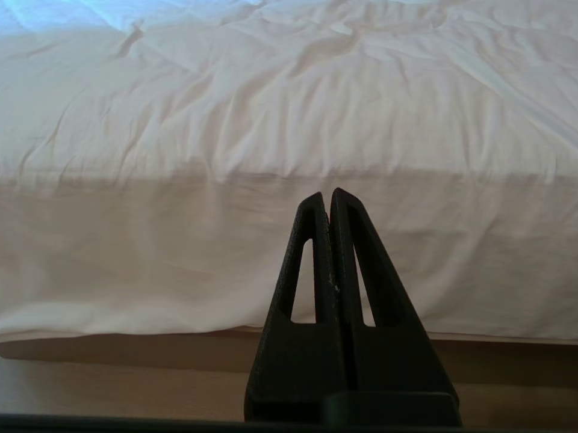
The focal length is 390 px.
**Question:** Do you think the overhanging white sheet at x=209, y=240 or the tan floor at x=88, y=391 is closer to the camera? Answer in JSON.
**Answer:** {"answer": "overhanging white sheet"}

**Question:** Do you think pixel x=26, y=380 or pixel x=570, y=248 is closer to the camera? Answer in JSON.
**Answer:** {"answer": "pixel x=570, y=248"}

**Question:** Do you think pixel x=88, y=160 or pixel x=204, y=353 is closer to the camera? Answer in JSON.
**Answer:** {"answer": "pixel x=88, y=160"}

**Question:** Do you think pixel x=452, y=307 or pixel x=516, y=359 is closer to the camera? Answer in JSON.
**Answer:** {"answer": "pixel x=452, y=307"}

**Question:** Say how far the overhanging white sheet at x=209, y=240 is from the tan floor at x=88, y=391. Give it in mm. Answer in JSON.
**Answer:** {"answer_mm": 563}

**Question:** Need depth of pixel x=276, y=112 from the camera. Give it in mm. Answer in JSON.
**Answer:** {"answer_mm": 382}

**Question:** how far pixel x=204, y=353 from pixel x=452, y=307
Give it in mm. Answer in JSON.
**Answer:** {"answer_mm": 475}

